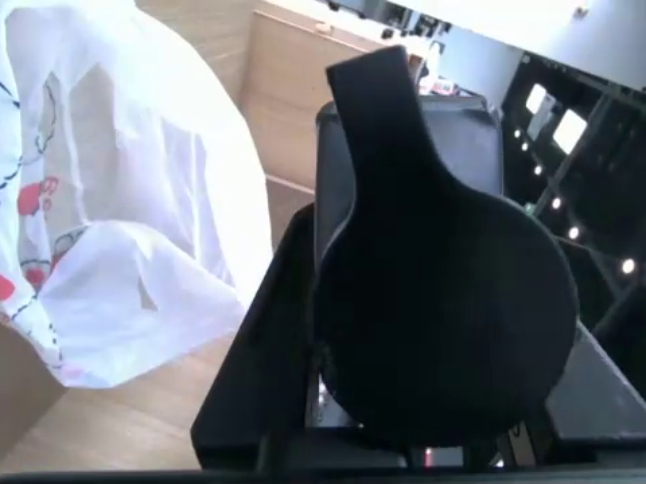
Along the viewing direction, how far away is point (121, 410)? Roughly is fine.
54cm
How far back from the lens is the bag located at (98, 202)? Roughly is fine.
45cm
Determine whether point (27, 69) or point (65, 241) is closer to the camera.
point (27, 69)
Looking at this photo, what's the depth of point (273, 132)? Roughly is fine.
77cm
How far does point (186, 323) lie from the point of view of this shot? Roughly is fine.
45cm
